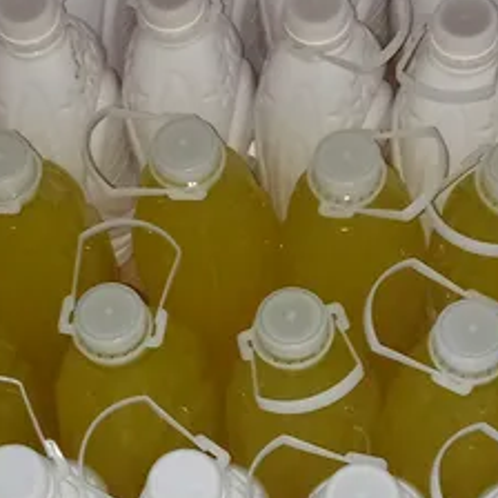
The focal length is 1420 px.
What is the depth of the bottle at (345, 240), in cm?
92.4
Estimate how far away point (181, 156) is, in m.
0.82
